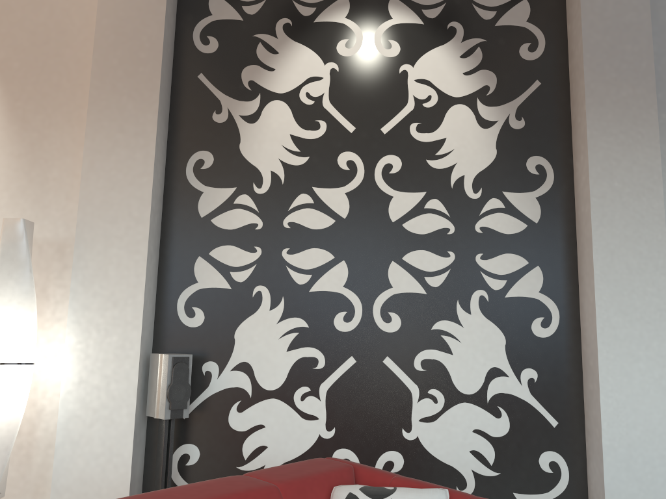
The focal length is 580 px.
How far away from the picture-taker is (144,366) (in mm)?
3102

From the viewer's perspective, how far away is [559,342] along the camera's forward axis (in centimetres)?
322

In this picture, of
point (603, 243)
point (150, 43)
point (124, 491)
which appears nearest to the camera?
point (124, 491)

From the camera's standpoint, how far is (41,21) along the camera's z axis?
3.56 metres

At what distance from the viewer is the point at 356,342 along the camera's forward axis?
3.23m

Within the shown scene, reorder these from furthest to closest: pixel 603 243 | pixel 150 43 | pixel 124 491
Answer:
pixel 150 43
pixel 603 243
pixel 124 491

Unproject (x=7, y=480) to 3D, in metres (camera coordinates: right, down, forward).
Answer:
(-1.76, 1.25, 3.13)

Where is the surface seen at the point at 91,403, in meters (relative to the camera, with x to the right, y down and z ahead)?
(-1.25, 0.80, 2.99)

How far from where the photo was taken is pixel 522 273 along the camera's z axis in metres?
3.29

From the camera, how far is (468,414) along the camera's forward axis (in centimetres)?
316

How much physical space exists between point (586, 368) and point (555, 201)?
3.13ft

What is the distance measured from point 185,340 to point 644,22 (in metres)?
3.18

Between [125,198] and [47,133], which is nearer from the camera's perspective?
[125,198]

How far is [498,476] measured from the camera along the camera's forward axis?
3.11m

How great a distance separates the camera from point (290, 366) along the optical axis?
321 centimetres

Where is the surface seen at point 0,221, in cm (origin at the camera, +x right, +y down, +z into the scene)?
(-193, -16, 335)

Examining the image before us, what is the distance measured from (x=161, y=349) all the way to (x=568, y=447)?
230 cm

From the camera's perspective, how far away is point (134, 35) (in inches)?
131

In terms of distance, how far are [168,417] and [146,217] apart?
106 cm

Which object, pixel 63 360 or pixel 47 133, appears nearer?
pixel 63 360

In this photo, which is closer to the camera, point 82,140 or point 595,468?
point 595,468

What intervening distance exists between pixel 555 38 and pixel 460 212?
1251mm

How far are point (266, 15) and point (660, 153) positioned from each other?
2.42 metres
